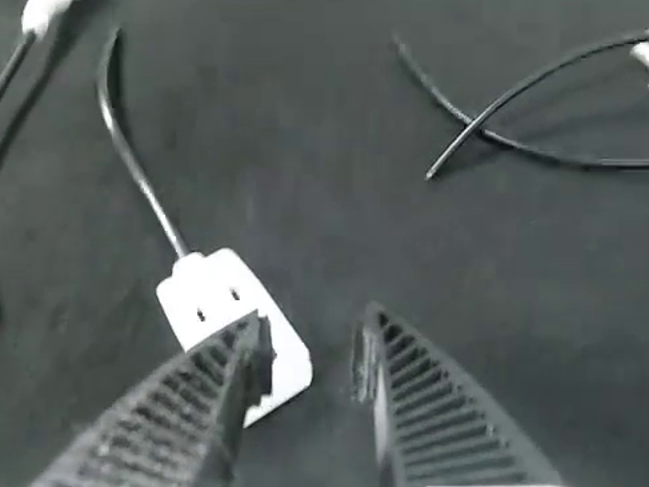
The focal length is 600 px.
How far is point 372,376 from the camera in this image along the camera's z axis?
0.369ft

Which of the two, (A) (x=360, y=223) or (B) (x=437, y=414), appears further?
(A) (x=360, y=223)

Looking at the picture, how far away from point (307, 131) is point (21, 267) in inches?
4.27

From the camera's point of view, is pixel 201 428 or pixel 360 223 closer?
pixel 201 428

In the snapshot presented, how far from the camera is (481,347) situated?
0.619ft

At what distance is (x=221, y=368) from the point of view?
10.4 cm

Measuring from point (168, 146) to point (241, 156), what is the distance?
0.090 feet

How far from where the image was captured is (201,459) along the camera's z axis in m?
0.087

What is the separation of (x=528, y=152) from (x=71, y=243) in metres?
0.163

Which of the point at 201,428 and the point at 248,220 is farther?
the point at 248,220

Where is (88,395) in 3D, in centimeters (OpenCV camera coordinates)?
(-7.1, 4.6, 18.3)

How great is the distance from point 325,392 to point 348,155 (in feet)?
0.280

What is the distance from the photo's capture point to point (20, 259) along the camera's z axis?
201mm

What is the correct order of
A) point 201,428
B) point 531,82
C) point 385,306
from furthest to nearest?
point 531,82
point 385,306
point 201,428

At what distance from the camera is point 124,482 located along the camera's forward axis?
8.2 centimetres

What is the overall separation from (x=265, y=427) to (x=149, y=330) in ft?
0.157

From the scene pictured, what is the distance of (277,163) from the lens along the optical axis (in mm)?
217

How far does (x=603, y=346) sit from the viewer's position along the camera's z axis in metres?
0.189

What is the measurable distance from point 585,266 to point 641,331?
2.6 centimetres

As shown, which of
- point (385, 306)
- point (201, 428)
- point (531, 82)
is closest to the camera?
point (201, 428)

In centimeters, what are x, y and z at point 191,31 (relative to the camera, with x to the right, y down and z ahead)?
(-5.4, -8.5, 24.1)

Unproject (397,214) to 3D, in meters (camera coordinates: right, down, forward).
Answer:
(0.025, -0.010, 0.209)

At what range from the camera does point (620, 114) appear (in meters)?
0.228
